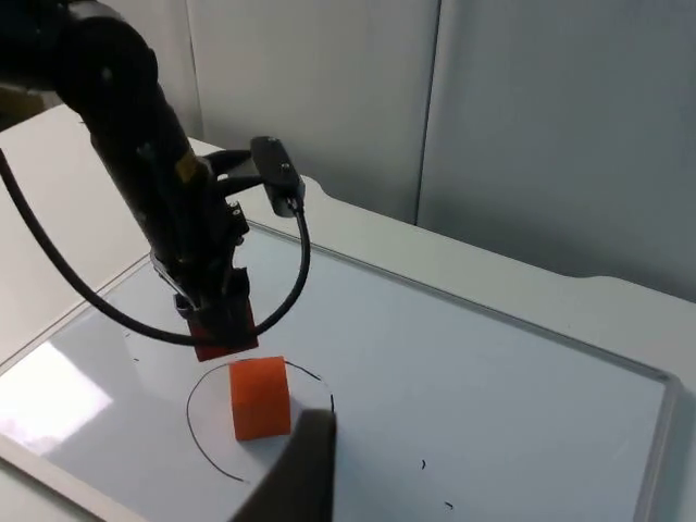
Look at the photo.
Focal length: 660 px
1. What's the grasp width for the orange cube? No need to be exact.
About 5 centimetres.
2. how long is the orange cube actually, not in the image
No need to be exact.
About 7 centimetres.
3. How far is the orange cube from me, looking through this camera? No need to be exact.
About 56 centimetres.
